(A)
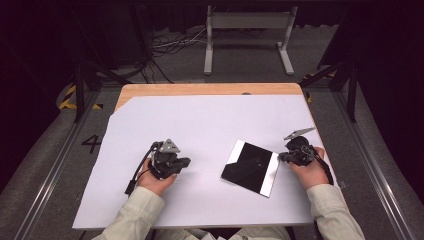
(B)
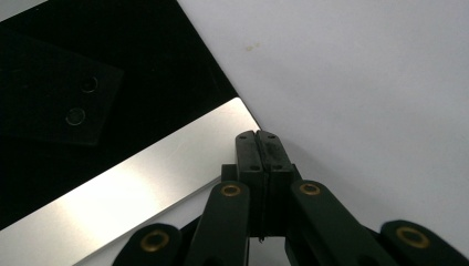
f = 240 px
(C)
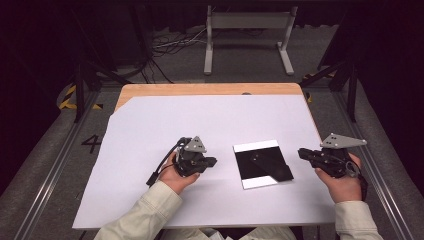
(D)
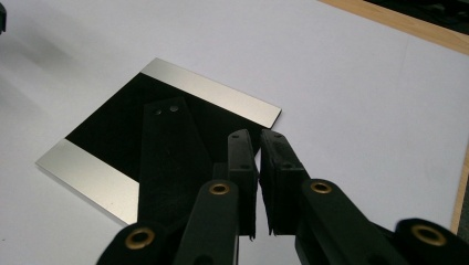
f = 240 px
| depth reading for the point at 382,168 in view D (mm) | 209 |
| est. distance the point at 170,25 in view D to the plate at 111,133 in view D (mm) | 180 |
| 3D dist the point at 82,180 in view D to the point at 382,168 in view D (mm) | 253 |
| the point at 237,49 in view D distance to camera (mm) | 296 |
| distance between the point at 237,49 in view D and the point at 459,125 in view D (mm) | 249 |
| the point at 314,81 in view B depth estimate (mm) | 122 |
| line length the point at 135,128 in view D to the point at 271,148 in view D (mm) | 168 |
